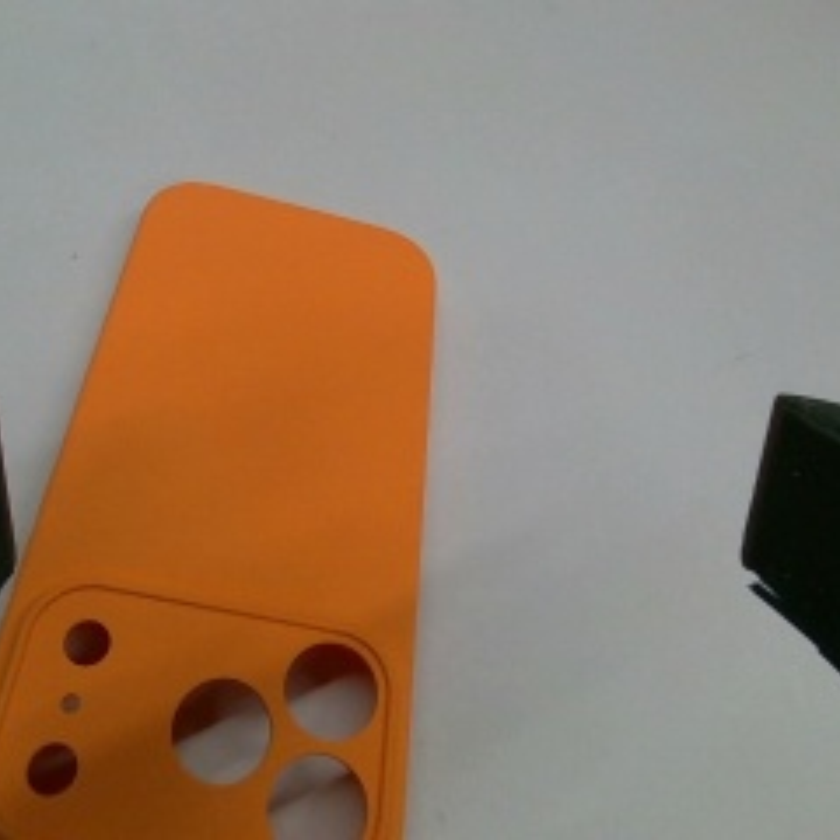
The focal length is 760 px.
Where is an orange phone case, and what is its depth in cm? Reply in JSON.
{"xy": [243, 526], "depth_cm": 15.0}
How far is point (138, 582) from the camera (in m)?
0.140
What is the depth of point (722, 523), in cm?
19.2
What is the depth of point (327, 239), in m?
0.193
